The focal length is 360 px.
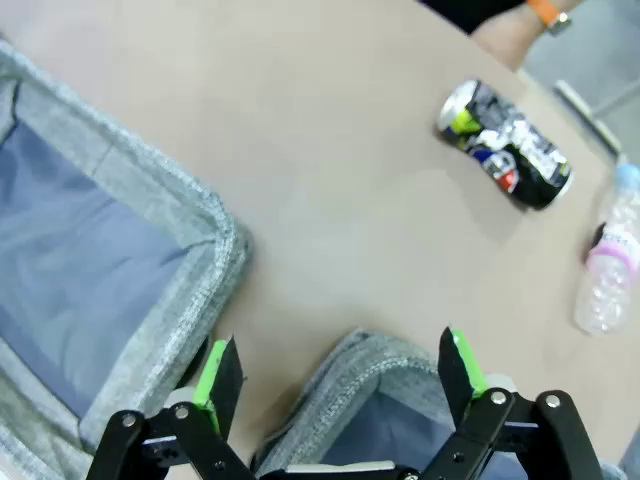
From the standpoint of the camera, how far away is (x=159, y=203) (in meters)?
0.232

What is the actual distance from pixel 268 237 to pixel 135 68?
18.6 cm

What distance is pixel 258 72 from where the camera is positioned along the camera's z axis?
0.264 m

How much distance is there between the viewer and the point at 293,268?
249mm

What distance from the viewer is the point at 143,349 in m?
0.221

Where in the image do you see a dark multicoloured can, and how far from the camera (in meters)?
[505, 146], 0.244 meters

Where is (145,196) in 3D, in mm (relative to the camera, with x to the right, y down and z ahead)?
(-119, -36, 233)

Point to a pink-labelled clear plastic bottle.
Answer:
(611,260)

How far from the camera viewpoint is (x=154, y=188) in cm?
23.0

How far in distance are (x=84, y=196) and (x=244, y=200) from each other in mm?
124

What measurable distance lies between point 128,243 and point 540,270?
12.78 inches

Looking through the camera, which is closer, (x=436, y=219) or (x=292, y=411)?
(x=292, y=411)

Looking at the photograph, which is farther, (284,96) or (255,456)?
(284,96)

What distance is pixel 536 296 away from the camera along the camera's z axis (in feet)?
0.877

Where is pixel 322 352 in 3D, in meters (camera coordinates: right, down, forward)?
(0.004, 0.071, 0.243)

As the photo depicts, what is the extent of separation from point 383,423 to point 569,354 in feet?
0.614

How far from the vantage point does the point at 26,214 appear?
22.4cm

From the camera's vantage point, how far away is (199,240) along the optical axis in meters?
0.230
